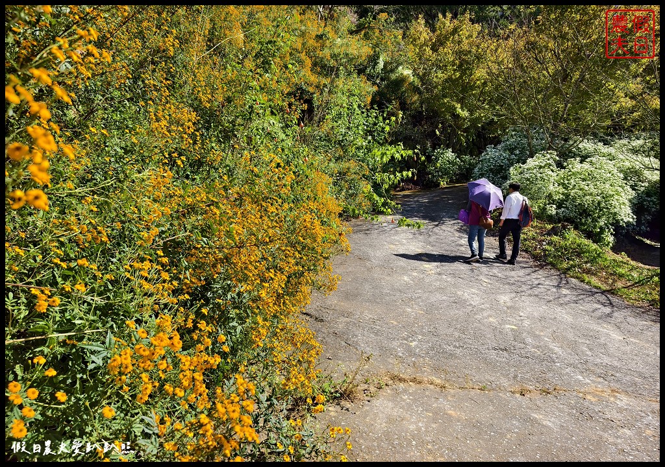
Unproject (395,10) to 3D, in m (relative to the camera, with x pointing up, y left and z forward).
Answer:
(13.04, -3.65, 23.11)

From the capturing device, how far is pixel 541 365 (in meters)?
4.06

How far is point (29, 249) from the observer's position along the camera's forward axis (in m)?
1.92

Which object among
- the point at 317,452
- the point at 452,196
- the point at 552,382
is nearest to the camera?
the point at 317,452

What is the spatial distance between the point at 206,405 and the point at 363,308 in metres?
3.16

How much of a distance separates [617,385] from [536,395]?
119 centimetres

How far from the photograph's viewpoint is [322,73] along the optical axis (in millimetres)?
10203

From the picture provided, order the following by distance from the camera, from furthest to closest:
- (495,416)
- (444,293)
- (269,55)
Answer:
1. (269,55)
2. (444,293)
3. (495,416)

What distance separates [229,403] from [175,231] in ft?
5.23

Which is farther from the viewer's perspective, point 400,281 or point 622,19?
point 622,19

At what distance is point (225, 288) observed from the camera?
2715mm

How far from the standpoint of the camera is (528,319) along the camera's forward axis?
529cm

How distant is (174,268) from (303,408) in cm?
124

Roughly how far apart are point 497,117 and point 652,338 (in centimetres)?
1139

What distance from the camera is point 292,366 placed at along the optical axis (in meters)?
2.54

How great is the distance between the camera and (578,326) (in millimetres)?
5406

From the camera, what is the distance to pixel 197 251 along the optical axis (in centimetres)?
271

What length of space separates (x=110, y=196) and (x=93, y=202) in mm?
179

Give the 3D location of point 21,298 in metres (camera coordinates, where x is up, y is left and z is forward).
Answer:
(-0.28, 1.32, 1.69)

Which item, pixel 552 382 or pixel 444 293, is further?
pixel 444 293

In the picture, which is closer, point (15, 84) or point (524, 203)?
point (15, 84)

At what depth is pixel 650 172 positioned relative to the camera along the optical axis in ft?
38.6

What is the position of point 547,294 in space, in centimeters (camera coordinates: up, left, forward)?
(-100, -356, 656)
